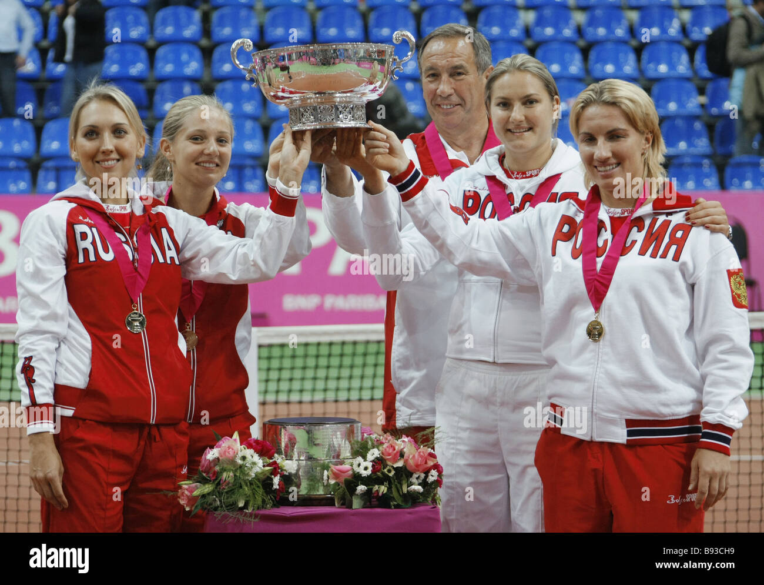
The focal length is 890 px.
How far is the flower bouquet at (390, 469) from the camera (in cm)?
285.2
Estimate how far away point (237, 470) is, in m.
2.781
